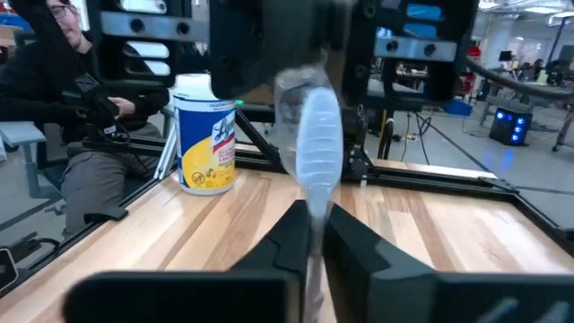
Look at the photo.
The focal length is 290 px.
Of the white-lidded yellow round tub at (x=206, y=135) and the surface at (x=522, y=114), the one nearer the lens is the white-lidded yellow round tub at (x=206, y=135).
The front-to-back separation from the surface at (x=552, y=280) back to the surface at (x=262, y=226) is 43.3 cm.
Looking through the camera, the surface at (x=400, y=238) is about 46.6 cm away.
